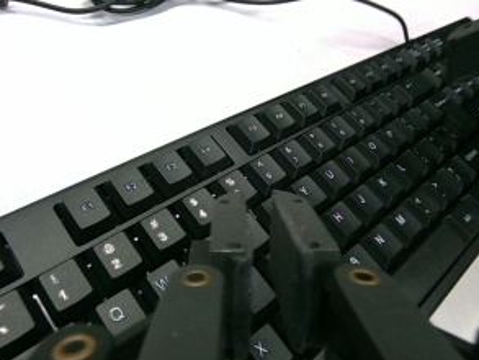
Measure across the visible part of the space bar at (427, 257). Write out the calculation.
Physical size ≈ 1.6 cm
Endpoints: (417, 248), (443, 272)
Apparent size = sqrt((443 - 417)^2 + (272 - 248)^2) = 35 px
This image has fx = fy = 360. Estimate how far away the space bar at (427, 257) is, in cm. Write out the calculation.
Distance = focal length * physical size / apparent size = 360 * 1.6 / 35 = 16.5 cm
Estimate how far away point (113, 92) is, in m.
0.197
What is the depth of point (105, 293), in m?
0.121
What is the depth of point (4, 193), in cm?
15.0
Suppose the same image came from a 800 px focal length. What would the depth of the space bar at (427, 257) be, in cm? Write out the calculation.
Distance = focal length * physical size / apparent size = 800 * 1.6 / 35 = 36.6 cm
